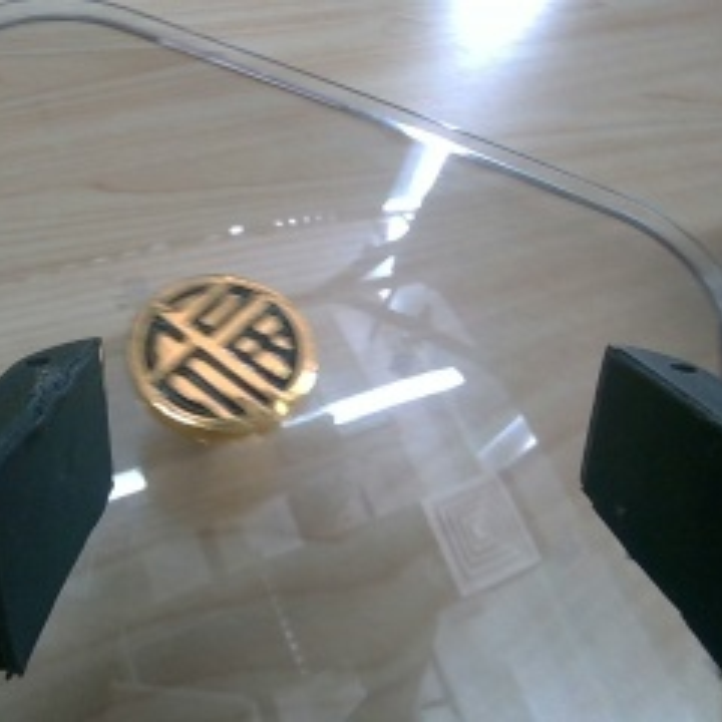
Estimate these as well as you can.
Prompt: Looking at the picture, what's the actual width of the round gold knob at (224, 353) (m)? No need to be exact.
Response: 0.03

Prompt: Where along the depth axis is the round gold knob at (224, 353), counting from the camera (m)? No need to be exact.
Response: 0.12

